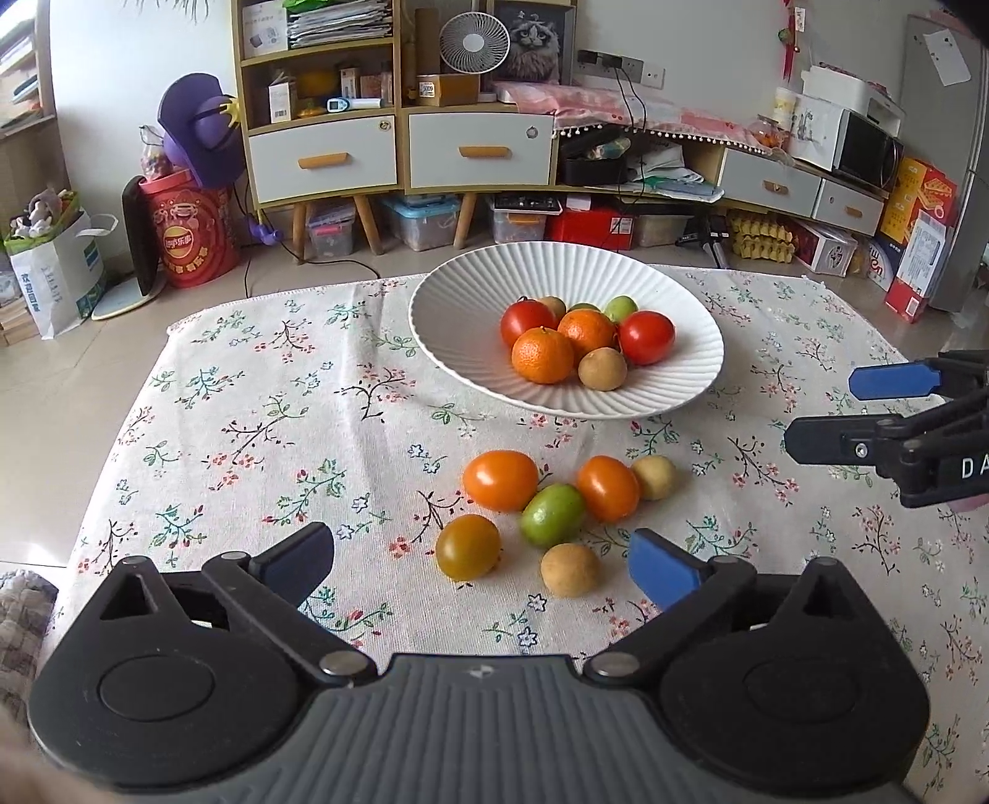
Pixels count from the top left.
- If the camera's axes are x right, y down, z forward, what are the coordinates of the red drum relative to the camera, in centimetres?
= [-76.0, -50.5, 99.8]
